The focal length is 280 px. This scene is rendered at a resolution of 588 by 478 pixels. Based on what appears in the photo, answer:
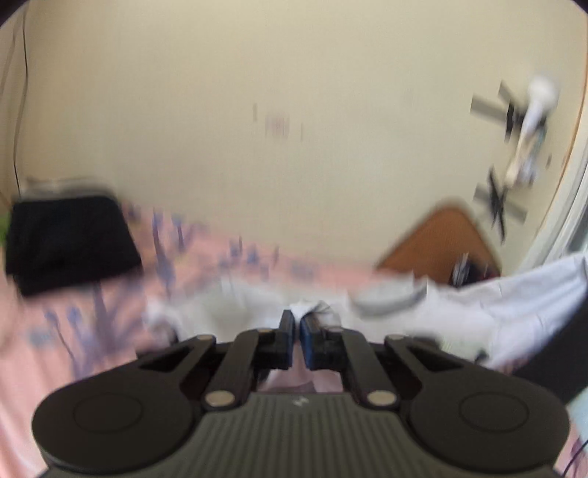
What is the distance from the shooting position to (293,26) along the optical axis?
1.024ft

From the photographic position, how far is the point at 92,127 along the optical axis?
336 millimetres

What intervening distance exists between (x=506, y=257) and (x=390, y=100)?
1.782ft

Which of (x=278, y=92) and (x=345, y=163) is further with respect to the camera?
(x=345, y=163)

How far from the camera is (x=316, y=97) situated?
0.38 meters

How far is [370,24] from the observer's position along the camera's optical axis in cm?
31.5

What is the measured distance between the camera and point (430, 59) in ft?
1.15

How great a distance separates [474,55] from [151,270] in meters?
0.67

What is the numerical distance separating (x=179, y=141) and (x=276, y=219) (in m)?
0.21

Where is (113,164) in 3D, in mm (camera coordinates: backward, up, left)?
(-378, 152, 327)

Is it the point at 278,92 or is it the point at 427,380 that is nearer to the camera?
the point at 427,380

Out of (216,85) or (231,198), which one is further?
(231,198)

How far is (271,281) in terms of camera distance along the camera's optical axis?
0.41 metres

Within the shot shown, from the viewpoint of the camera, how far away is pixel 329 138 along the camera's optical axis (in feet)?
1.36

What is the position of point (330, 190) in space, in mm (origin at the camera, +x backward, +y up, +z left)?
(-459, 105, -52)

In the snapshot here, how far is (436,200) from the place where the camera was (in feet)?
1.61

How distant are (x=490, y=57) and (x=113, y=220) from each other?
2.390 feet
